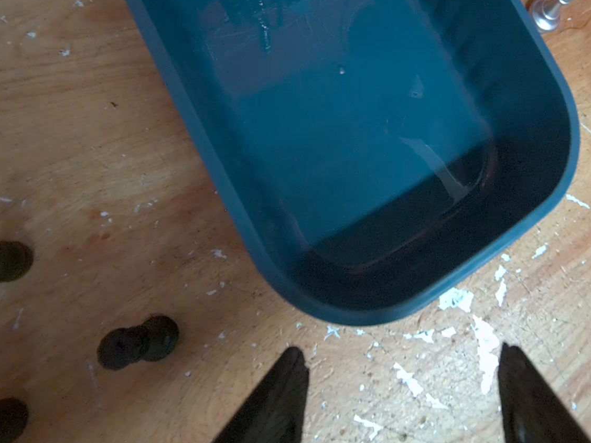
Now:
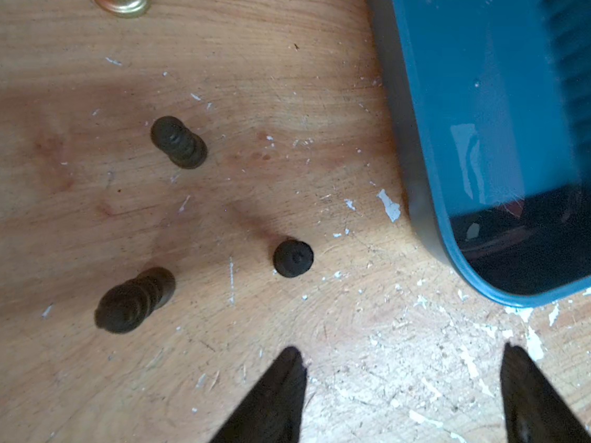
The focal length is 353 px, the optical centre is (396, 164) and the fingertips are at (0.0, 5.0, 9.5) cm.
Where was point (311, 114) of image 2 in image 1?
[149, 170]
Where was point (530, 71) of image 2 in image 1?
[405, 35]
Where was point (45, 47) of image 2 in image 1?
out of view
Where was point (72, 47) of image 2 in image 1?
out of view
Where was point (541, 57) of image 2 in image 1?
[416, 17]
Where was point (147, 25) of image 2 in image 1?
out of view
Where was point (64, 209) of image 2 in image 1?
out of view
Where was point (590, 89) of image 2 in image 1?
[467, 32]
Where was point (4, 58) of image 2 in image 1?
out of view
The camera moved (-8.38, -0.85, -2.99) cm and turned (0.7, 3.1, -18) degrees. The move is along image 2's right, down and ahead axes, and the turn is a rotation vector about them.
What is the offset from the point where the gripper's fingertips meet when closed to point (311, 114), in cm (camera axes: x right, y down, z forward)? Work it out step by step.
Same point in image 1: (149, 170)
Lens distortion: small
Corrected for the turn = (149, 170) rotated by (-0.7, -3.1, 18) degrees = (130, 92)
Shift in x = 130 - 311 = -181 px
Pixels from centre = 130 - 396 = -266 px
Depth = (focal length × move right - pixels from centre × move ahead) / shift = (353 × (-8.38) - (-266) × (-2.99)) / (-181) = (-2958.14 - 795.34) / (-181) = -3753.48 / (-181) = 20.7 cm
Right of the camera = (x - centre x) × depth / focal length = (311 - 396) × 20.7 / 353 = -5.0 cm
Down from the camera = (y - centre y) × depth / focal length = (114 - 164) × 20.7 / 353 = -2.9 cm
From the fingertips = (right, down, depth) - fingertips = (-5.0, -2.9, 20.7) - (0.0, 5.0, 9.5) = (-5.0, -7.9, 11.2) cm
If I closed now, would that point be between the fingertips? no
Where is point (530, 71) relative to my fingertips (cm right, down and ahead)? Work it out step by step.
Same point in image 1: (405, 35)
Lens distortion: small
Corrected for the turn = (405, 35) rotated by (-0.7, -3.1, 18) degrees = (425, 46)
Shift in x = 425 - 530 = -105 px
Pixels from centre = 425 - 396 = 29 px
Depth = (focal length × move right - pixels from centre × move ahead) / shift = (353 × (-8.38) - 29 × (-2.99)) / (-105) = (-2958.14 - (-86.71)) / (-105) = -2871.43 / (-105) = 27.3 cm
Right of the camera ≈ 10.3 cm
Down from the camera ≈ -6.7 cm
From the fingertips = (right, down, depth) - fingertips = (10.3, -6.7, 27.3) - (0.0, 5.0, 9.5) = (10.3, -11.7, 17.8) cm
If I closed now, would that point be between the fingertips? no
